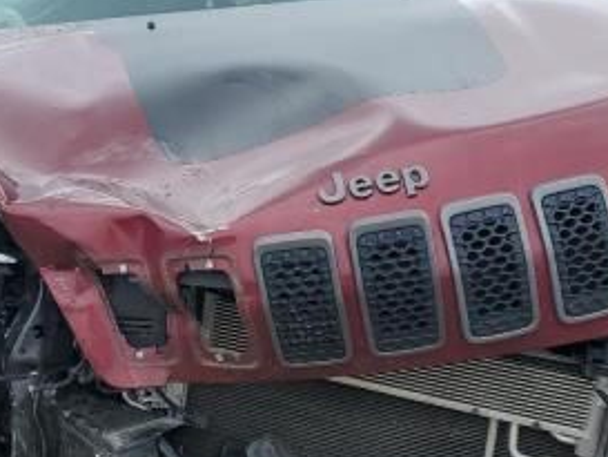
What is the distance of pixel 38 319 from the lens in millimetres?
2122

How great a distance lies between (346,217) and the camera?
182 cm

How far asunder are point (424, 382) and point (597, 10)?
89 centimetres

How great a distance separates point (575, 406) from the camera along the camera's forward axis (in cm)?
204

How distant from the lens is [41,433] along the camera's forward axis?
6.88ft

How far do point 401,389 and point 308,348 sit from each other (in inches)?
11.6

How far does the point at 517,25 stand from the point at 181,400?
1.01 meters

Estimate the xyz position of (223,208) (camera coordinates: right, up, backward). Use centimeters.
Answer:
(-13, 3, -186)

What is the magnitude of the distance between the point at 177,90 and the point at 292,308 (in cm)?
51

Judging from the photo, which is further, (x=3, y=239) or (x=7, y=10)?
(x=7, y=10)

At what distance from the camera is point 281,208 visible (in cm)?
184

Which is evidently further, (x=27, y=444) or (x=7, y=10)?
(x=7, y=10)

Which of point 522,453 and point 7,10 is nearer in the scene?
point 522,453

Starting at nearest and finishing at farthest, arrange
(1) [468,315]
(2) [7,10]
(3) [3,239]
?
(1) [468,315] < (3) [3,239] < (2) [7,10]

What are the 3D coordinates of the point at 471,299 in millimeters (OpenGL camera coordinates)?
(272, -117, -1841)

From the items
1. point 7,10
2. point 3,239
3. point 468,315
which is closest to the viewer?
point 468,315

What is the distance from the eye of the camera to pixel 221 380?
6.33 ft

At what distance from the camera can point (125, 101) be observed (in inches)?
81.5

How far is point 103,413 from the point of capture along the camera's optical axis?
2083 millimetres

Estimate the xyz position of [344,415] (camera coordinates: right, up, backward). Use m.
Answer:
(0.08, -0.35, -2.12)

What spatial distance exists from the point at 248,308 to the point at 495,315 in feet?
1.33

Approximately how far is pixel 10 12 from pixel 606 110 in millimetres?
1793

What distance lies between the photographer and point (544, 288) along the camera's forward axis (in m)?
1.86
